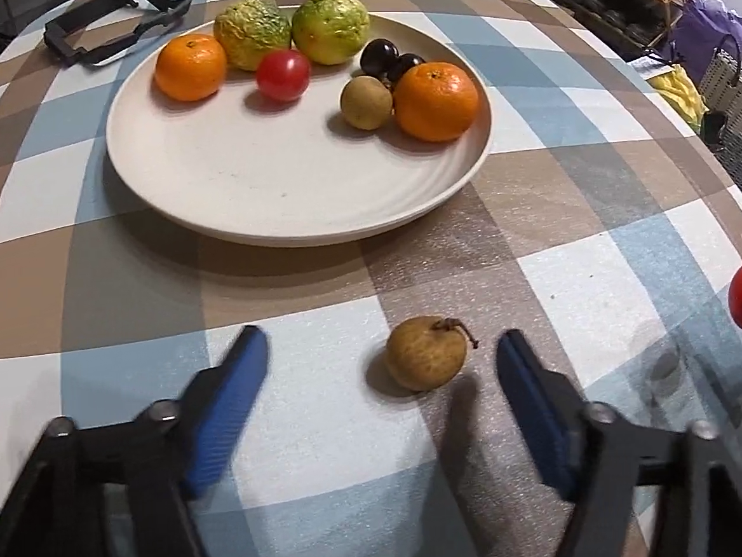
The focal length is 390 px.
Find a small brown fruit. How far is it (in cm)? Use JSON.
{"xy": [427, 348], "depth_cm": 11.2}
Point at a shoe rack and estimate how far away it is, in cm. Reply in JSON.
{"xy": [674, 0], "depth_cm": 91.9}
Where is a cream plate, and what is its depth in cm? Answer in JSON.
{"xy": [244, 170], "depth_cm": 17.1}
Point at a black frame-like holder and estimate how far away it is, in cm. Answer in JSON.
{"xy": [169, 15], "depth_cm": 23.9}
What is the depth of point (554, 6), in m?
0.423
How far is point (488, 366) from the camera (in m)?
0.133
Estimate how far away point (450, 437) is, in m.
0.116
